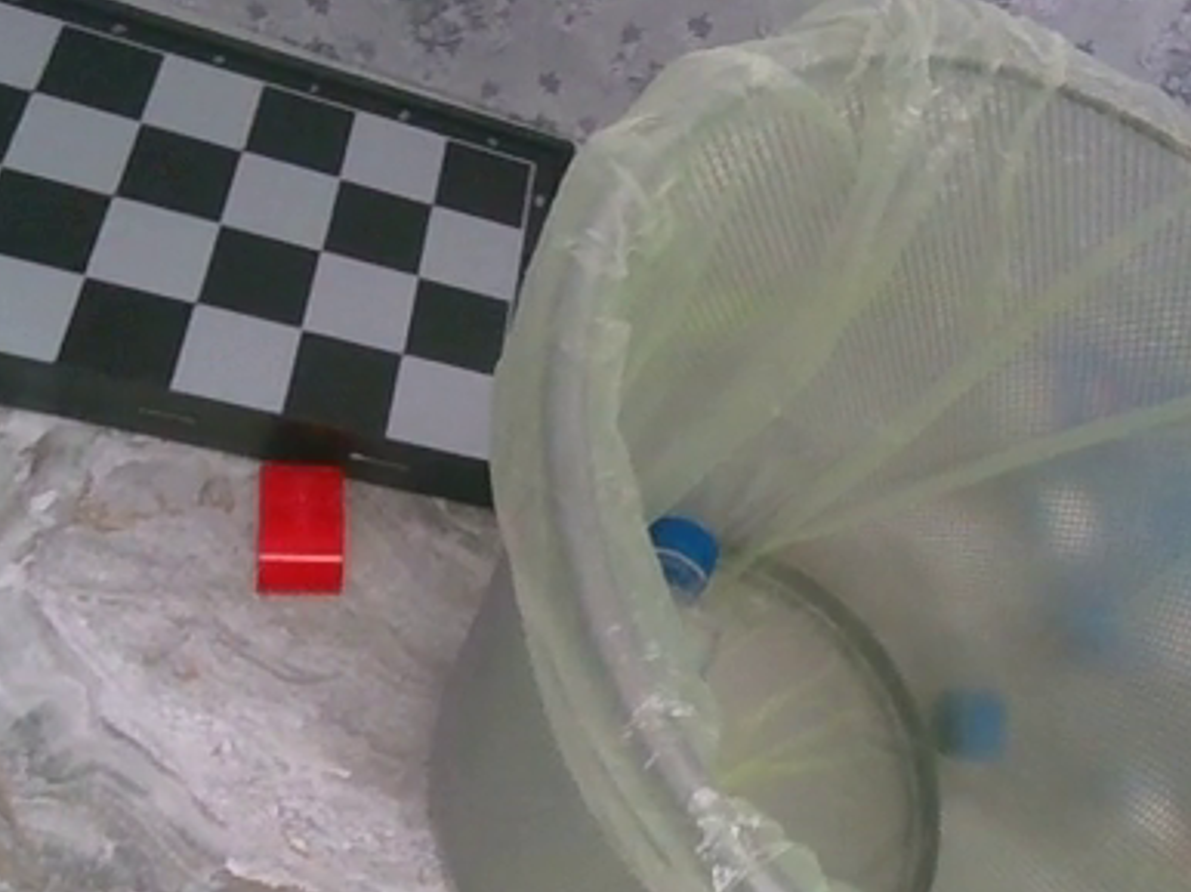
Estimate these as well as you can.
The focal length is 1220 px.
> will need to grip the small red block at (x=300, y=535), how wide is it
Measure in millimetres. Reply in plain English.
The real-world width of the small red block at (x=300, y=535) is close to 31 mm.
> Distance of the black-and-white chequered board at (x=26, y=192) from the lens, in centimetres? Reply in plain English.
The black-and-white chequered board at (x=26, y=192) lies at roughly 45.7 cm from the camera.
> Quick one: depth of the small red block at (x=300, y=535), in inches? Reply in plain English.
The estimated depth of the small red block at (x=300, y=535) from the camera is 18.4 in.
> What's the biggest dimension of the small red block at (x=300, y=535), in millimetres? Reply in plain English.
The maximum extent of the small red block at (x=300, y=535) is roughly 50 mm.
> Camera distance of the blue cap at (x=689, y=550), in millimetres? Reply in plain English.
Seen from the camera, the blue cap at (x=689, y=550) lies at a depth of 503 mm.
